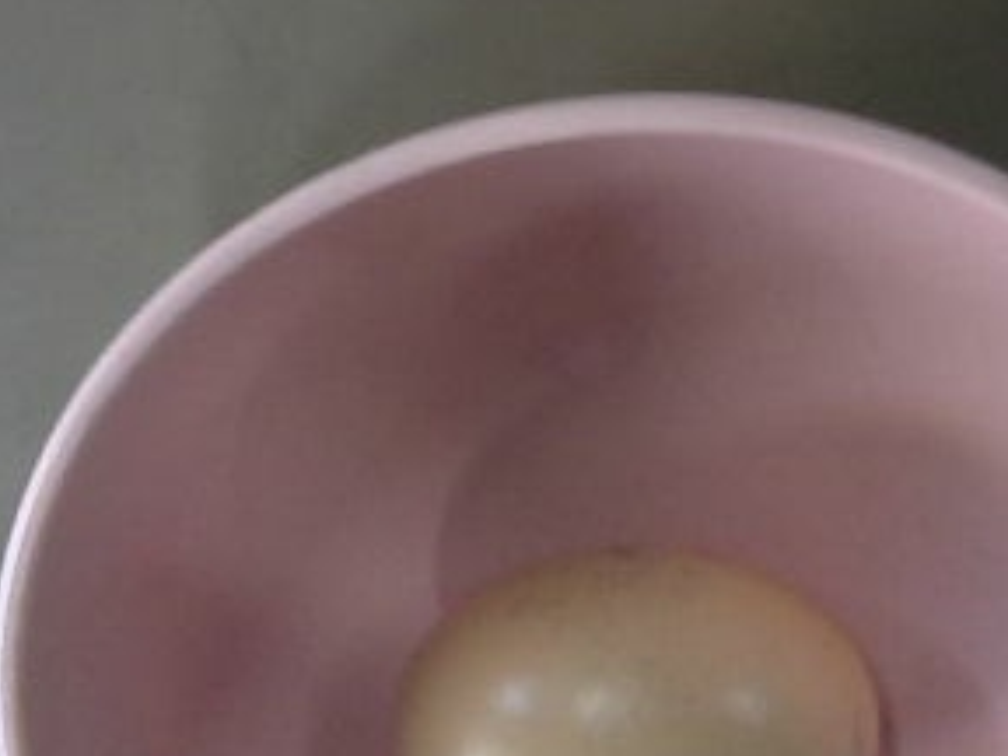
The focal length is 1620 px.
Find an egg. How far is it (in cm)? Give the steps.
Pixel: (638, 726)
Edge pixels: (400, 728), (880, 728)
Apparent span = 880 - 400 = 480 px
Real span ≈ 5.8 cm
Depth = focal length · real span / apparent span = 1620 · 5.8 / 480 = 19.6 cm
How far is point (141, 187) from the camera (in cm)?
20.4
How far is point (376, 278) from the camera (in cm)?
17.6
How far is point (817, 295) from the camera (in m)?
0.19
